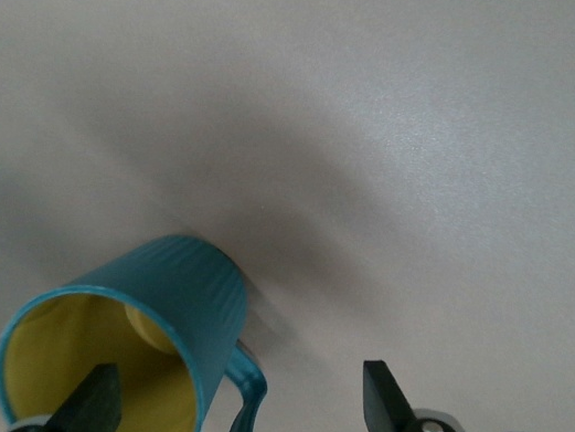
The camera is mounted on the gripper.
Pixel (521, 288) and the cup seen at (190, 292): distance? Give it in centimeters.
16.0cm
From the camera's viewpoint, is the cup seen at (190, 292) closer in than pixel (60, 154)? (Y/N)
Y
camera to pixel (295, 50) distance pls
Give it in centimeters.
20.7cm
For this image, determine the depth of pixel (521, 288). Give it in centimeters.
21.4cm
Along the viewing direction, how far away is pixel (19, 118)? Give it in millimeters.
230mm
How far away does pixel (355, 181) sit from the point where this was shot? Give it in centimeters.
21.4cm
